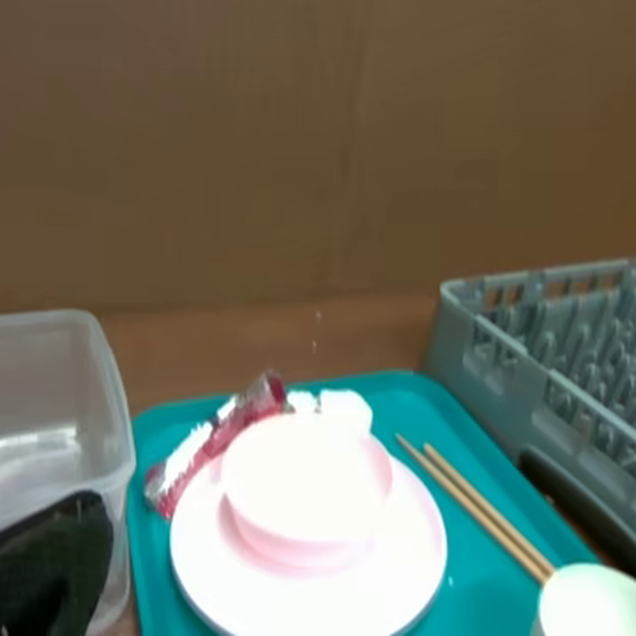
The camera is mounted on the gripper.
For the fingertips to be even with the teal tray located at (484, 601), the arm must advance 19.4 cm.
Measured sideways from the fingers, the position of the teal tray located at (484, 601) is 6.7 cm right.
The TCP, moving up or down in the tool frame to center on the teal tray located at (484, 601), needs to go 27.1 cm down.
